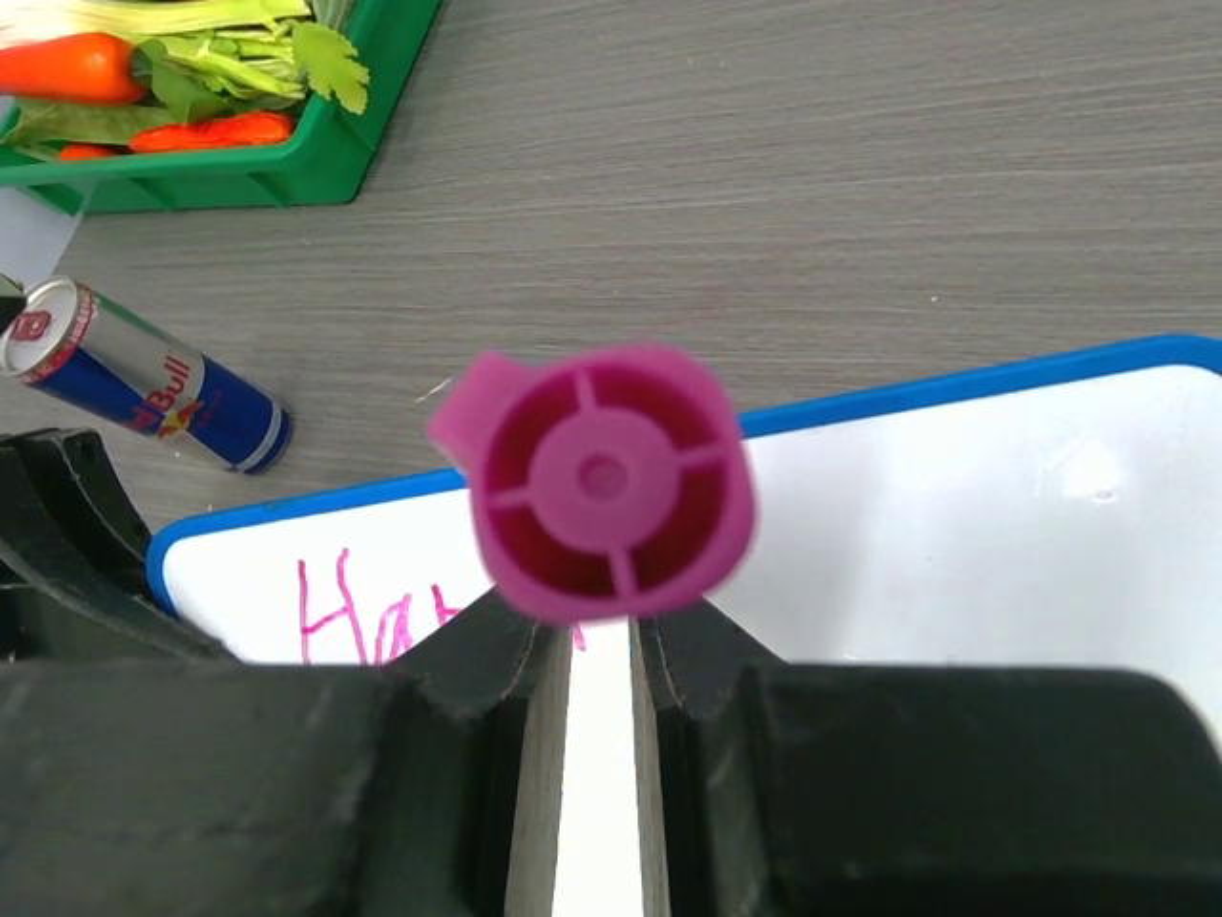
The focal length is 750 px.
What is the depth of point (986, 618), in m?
0.171
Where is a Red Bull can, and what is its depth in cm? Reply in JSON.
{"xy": [73, 344], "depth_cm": 32.4}
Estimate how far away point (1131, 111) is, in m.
0.319
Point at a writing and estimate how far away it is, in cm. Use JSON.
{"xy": [396, 621], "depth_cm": 21.3}
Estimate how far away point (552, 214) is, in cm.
42.2
